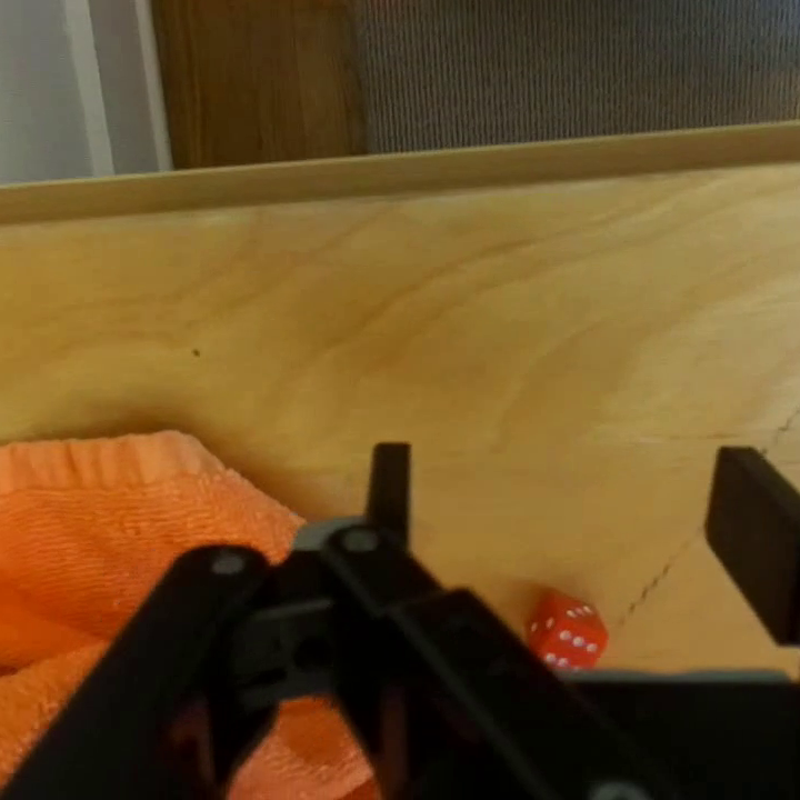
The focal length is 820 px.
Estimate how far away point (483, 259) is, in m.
0.196
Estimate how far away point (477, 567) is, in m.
0.216
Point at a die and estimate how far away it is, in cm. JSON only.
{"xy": [565, 626], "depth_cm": 20.6}
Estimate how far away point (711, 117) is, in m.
0.904
